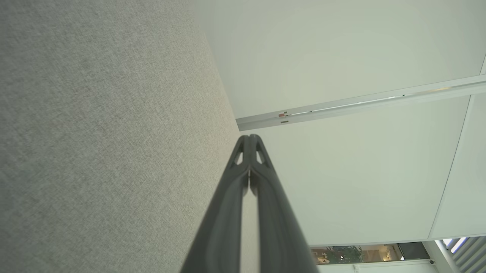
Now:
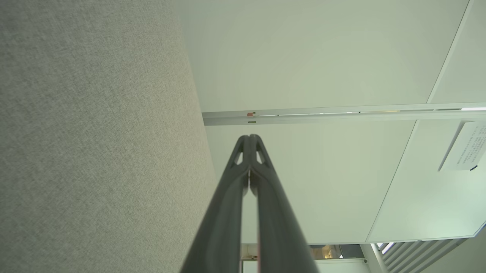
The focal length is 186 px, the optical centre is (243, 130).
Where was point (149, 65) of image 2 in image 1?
[187, 81]
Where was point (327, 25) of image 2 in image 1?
[350, 11]
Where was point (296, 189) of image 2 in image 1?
[341, 186]
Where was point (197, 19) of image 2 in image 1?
[220, 32]
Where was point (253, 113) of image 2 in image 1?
[285, 112]
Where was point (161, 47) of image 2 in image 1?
[194, 64]
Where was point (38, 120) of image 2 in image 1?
[113, 136]
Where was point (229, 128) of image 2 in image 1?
[262, 130]
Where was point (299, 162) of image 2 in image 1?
[341, 157]
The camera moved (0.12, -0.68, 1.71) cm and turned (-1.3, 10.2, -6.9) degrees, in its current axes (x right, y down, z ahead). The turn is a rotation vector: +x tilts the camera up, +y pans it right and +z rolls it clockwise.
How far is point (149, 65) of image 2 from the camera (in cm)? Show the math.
In image 1: (187, 81)
Lens distortion: small
Without the rotation = (187, 81) rotated by (1.3, -10.2, 6.9) degrees = (155, 64)
Parallax in x = 155 − 149 = 6 px, too small to triangulate
Depth by eye ≈ 24.4 cm
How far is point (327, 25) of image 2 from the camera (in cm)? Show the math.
In image 1: (350, 11)
Lens distortion: small
Without the rotation = (350, 11) rotated by (1.3, -10.2, 6.9) degrees = (323, 26)
Parallax in x = 323 − 327 = -4 px, too small to triangulate
Depth by eye ≈ 62.5 cm
